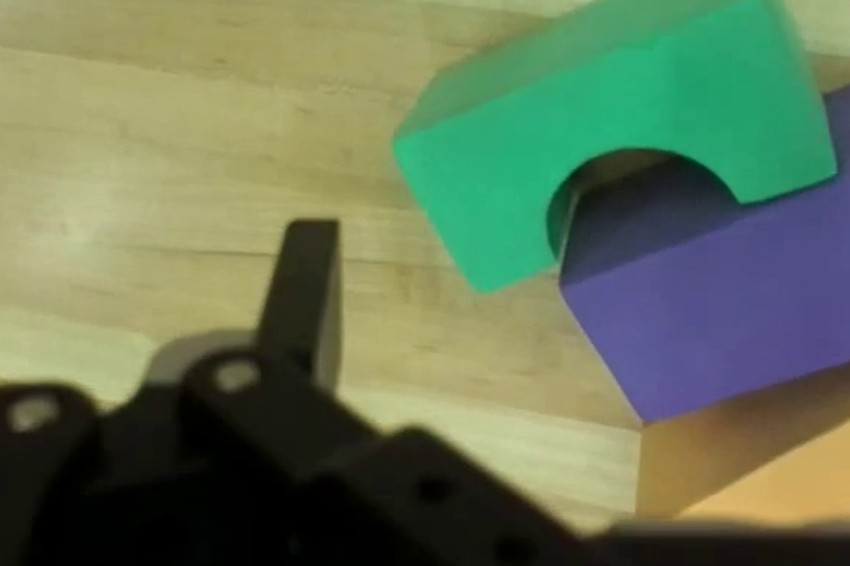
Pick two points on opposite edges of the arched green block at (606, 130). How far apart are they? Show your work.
True size: about 7.6 cm
Edges: (419, 205), (802, 52)
Apparent size = sqrt((802 - 419)^2 + (205 - 52)^2) = 412 px
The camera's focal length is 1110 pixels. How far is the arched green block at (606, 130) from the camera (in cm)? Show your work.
Distance = focal length * true size / apparent size = 1110 * 7.6 / 412 = 20.5 cm
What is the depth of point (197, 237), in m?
0.28
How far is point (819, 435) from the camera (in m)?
0.21
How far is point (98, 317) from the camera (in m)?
0.30
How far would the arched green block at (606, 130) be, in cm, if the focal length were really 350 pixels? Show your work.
Distance = focal length * true size / apparent size = 350 * 7.6 / 412 = 6.5 cm
